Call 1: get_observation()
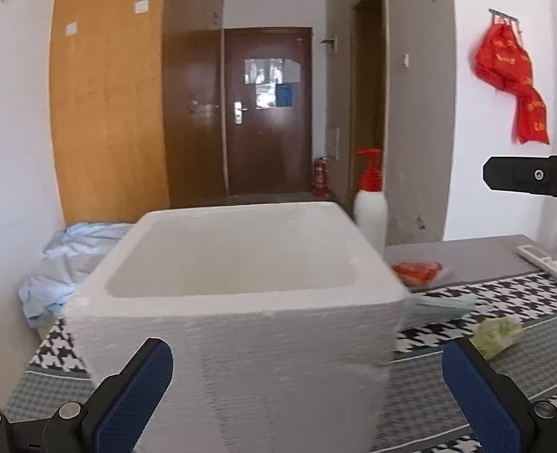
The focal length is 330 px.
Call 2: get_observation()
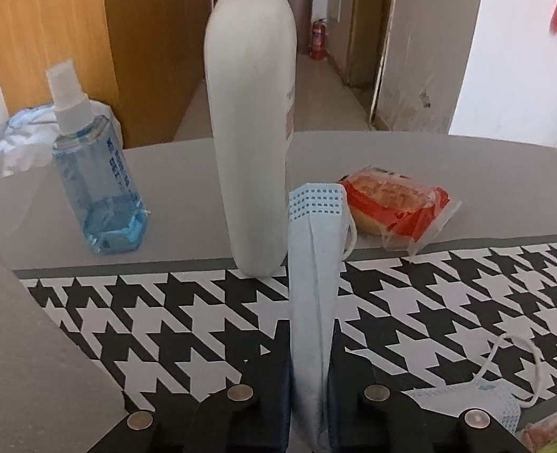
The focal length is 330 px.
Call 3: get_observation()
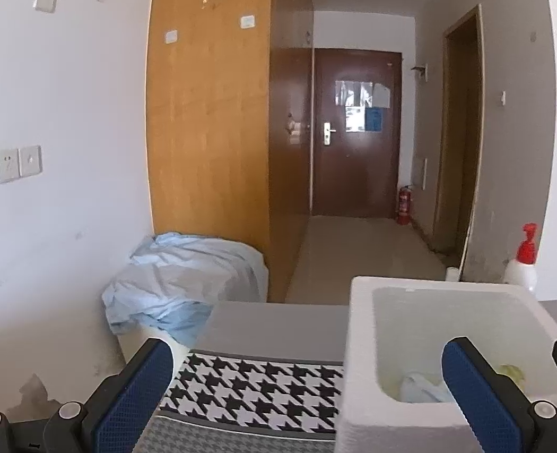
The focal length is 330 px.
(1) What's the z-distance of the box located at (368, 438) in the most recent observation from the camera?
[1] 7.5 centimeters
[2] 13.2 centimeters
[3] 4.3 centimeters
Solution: [2] 13.2 centimeters
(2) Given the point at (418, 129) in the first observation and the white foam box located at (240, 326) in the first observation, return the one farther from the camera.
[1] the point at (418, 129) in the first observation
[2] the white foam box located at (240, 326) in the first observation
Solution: [1] the point at (418, 129) in the first observation
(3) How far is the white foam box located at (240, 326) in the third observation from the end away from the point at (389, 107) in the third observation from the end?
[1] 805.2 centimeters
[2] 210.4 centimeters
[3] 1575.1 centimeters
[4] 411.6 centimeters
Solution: [2] 210.4 centimeters
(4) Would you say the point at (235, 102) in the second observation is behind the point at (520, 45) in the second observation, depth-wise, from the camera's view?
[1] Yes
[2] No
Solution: [2] No
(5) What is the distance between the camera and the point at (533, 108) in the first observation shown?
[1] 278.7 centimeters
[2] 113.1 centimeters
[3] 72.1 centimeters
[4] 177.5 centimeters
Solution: [2] 113.1 centimeters
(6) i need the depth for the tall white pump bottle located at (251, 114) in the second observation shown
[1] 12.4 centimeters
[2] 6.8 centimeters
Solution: [1] 12.4 centimeters
